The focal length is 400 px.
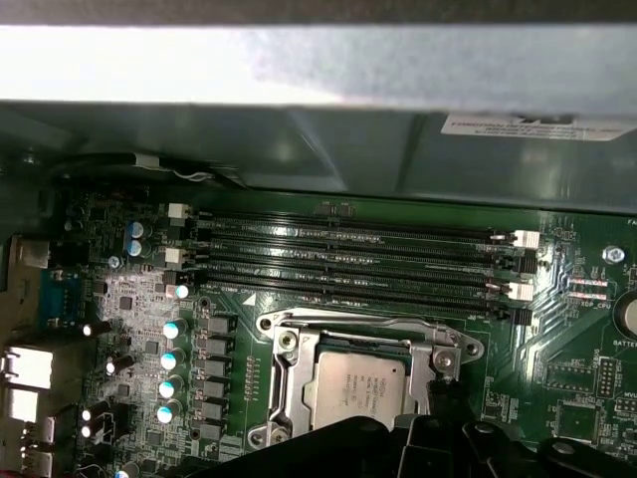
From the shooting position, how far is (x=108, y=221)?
0.203 m

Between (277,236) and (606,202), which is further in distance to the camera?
(277,236)

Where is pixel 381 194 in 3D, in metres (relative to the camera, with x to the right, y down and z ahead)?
(0.028, -0.023, 0.172)

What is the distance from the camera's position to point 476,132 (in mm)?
70

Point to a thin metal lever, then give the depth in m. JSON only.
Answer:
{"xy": [368, 322], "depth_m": 0.178}

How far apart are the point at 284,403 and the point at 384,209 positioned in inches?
3.95

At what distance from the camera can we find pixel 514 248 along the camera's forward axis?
0.163m

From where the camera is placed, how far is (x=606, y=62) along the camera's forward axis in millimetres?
28

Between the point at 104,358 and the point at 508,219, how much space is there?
20.8 cm

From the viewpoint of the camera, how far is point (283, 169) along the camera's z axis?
0.153 metres

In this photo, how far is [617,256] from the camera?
0.516 feet

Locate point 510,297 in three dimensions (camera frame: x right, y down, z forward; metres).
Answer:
(0.075, 0.020, 0.153)

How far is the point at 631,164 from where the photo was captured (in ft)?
0.274

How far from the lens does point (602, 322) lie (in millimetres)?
160

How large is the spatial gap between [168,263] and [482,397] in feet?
0.510

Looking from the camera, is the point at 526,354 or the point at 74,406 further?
the point at 74,406

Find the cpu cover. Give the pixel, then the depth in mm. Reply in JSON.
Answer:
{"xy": [300, 383], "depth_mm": 179}

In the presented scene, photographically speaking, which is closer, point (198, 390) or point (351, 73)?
point (351, 73)

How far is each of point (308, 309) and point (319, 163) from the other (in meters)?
0.080
